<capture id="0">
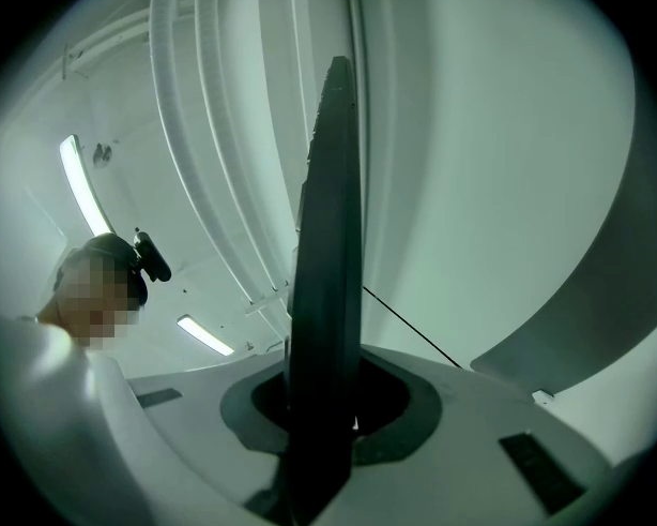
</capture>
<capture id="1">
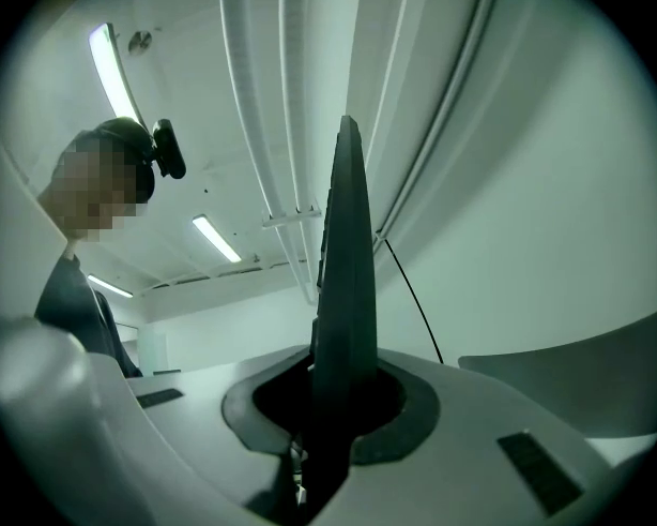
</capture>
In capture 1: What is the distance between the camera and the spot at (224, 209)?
206.8 centimetres
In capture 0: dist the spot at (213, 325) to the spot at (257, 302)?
177.7 centimetres
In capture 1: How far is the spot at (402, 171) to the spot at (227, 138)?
183.6 centimetres
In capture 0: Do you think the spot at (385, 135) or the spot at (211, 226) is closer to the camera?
The spot at (385, 135)
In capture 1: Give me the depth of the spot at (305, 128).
65.3 centimetres
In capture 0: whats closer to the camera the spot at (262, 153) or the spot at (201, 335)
The spot at (262, 153)
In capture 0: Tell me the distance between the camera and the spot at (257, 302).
113.9 centimetres
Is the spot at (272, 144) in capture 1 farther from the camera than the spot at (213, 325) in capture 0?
No
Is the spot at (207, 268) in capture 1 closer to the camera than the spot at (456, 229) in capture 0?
No
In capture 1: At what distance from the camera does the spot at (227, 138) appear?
134.4 centimetres
